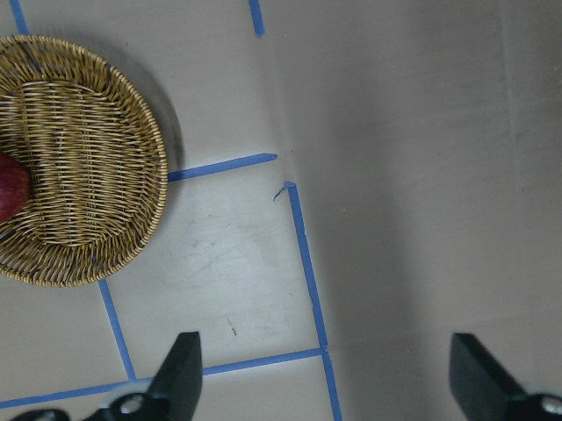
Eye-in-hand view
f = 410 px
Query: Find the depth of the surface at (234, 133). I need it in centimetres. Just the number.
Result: 43.5
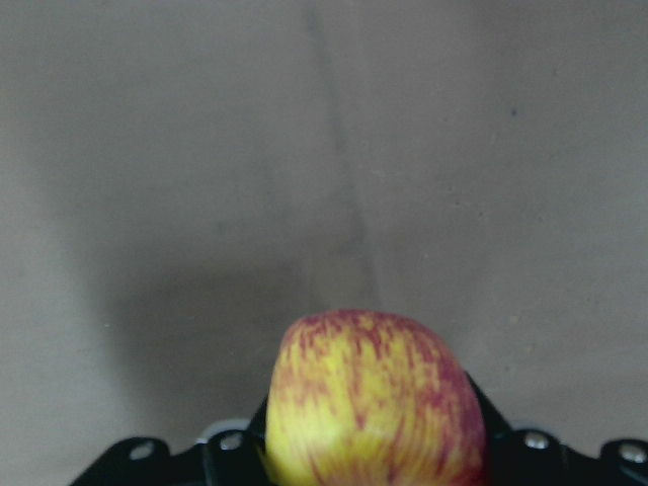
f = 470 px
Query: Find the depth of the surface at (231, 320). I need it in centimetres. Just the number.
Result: 18.5
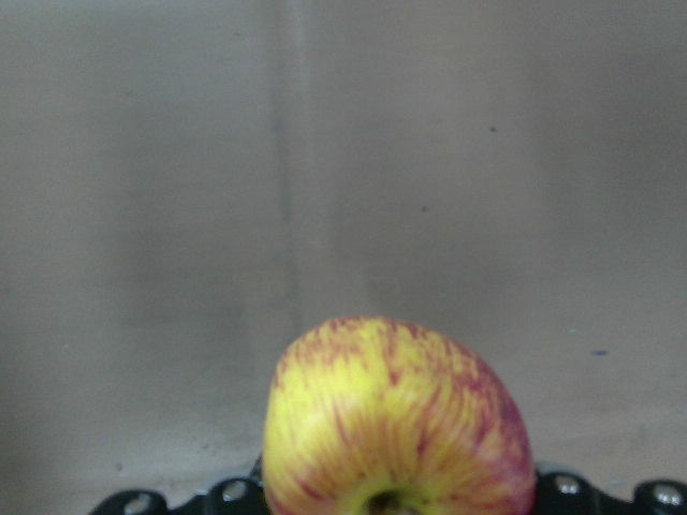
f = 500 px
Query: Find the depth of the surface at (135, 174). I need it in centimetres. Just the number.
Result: 24.1
